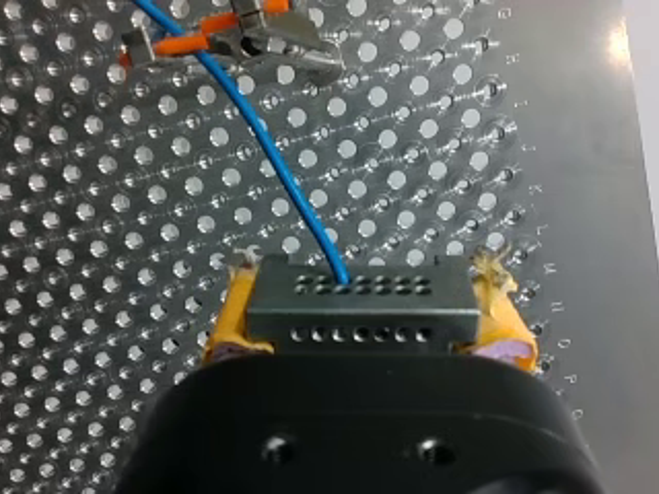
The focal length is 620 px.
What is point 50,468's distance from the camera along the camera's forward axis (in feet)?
1.33

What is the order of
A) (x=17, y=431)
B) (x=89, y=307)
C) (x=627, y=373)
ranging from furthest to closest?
(x=17, y=431) > (x=89, y=307) > (x=627, y=373)

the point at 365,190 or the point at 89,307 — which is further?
the point at 89,307

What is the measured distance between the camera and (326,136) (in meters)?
0.33

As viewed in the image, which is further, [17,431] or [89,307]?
[17,431]

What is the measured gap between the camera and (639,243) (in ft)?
1.05

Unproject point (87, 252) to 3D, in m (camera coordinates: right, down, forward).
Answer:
(-0.139, 0.003, 0.366)

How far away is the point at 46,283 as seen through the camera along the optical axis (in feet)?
1.23

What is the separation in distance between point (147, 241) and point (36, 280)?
7.4cm

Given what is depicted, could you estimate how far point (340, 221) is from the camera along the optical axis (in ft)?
1.12

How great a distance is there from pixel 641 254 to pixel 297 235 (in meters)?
0.18

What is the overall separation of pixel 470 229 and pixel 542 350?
8.1 cm

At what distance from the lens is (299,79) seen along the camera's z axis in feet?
1.07

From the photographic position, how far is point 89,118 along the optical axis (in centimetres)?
34.8

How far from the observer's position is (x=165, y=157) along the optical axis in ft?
1.14

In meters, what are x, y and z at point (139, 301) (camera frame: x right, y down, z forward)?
(-0.111, 0.032, 0.370)

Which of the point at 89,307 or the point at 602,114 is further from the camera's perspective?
the point at 89,307

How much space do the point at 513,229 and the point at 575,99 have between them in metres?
0.07

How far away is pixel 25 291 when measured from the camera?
14.90 inches

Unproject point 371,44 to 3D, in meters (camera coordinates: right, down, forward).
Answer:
(0.022, -0.103, 0.317)

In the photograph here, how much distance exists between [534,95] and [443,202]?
0.230ft

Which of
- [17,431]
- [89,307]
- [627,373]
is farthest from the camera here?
[17,431]

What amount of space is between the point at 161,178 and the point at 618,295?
10.16 inches
